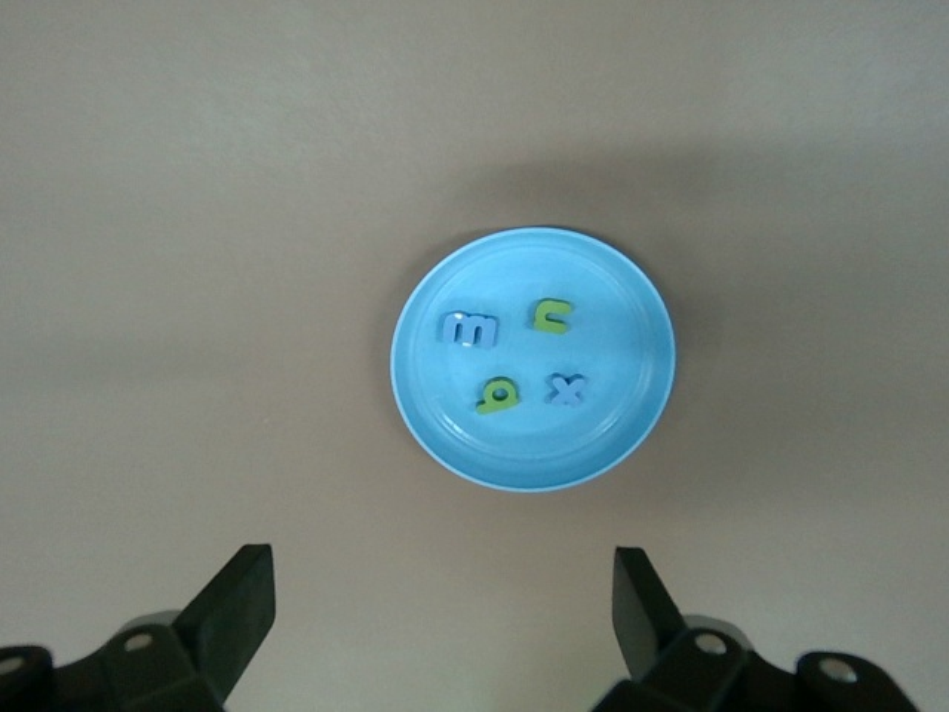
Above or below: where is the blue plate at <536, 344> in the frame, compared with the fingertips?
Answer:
above
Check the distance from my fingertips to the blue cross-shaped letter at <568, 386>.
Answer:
27.7 centimetres
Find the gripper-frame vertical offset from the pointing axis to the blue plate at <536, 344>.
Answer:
up by 5.2 centimetres
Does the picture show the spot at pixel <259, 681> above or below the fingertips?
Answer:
below
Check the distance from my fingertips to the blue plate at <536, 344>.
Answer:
27.3 centimetres
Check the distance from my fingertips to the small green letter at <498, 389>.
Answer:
27.3 centimetres
